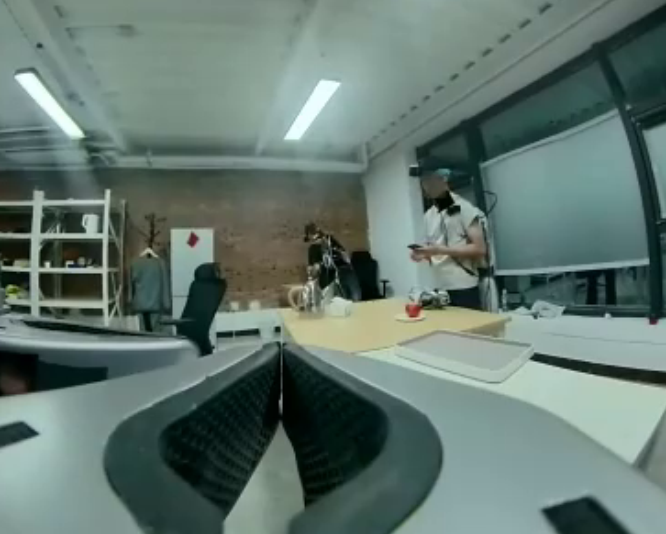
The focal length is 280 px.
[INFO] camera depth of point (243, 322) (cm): 381.0
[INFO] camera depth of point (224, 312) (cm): 377.6
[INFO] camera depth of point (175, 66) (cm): 177.8
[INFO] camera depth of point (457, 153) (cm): 322.2
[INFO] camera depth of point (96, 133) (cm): 250.1
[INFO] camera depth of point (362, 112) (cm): 318.3
